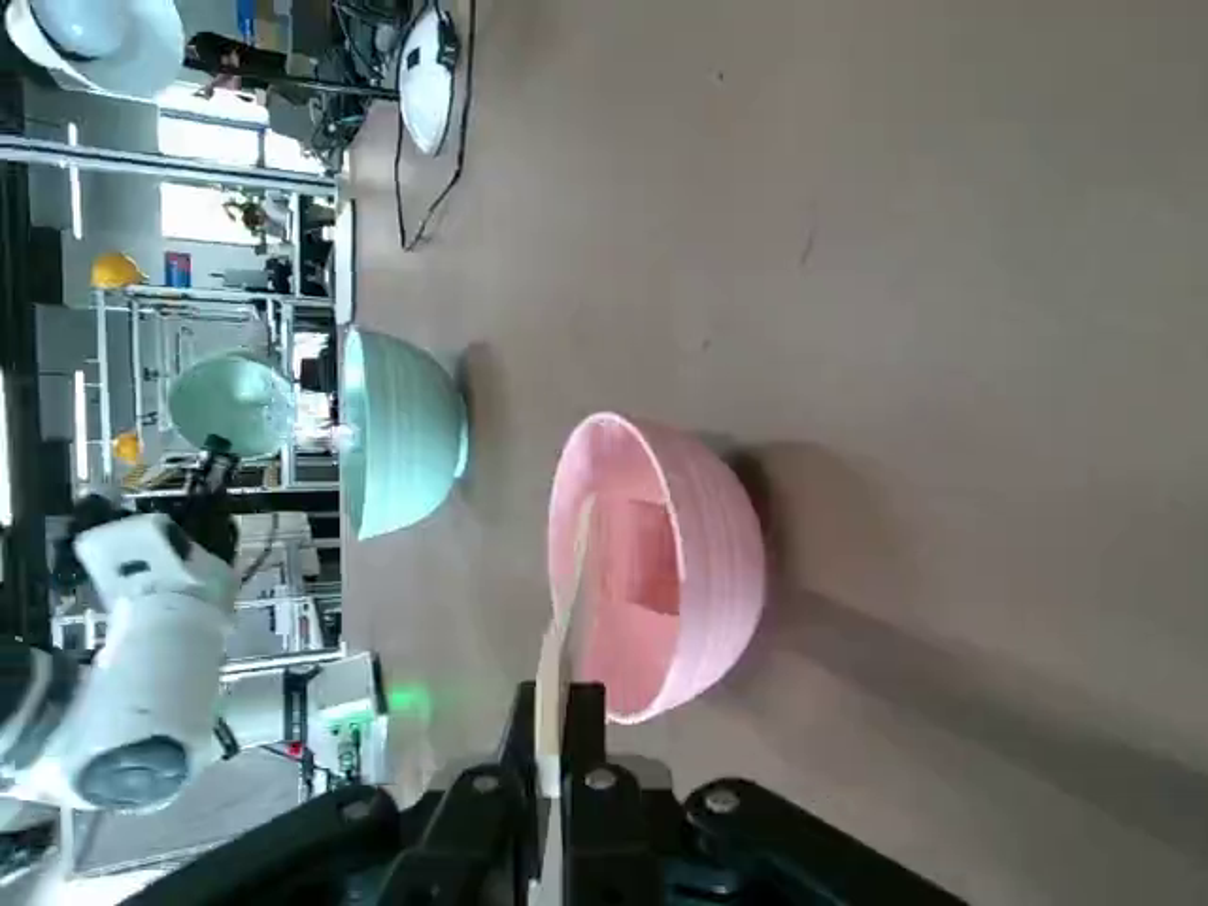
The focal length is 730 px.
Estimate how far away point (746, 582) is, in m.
0.26
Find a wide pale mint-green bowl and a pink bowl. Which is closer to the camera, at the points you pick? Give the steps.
Wide pale mint-green bowl: at (404, 457), depth ~ 61.7 cm
Pink bowl: at (682, 646), depth ~ 23.7 cm
Depths: 23.7 < 61.7
Answer: pink bowl
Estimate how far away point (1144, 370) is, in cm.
16.3
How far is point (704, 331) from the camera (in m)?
0.32
